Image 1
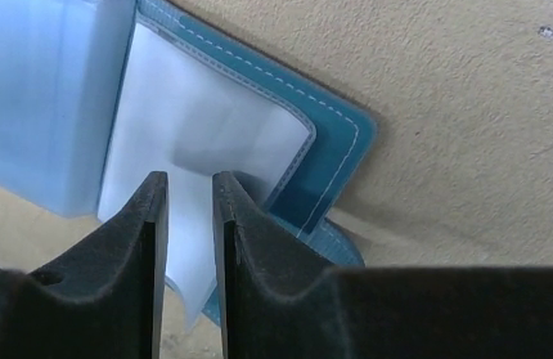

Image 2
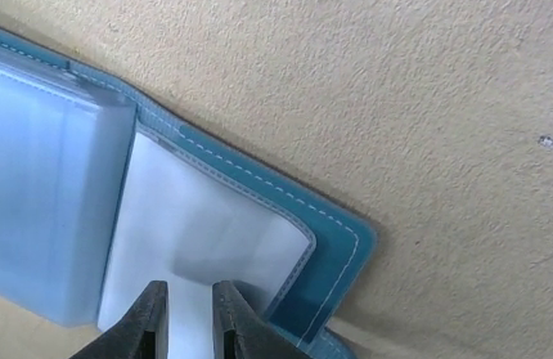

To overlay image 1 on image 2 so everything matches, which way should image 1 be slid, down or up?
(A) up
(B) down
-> (B) down
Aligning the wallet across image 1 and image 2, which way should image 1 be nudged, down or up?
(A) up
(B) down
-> (B) down
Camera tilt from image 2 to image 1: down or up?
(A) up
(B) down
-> (B) down
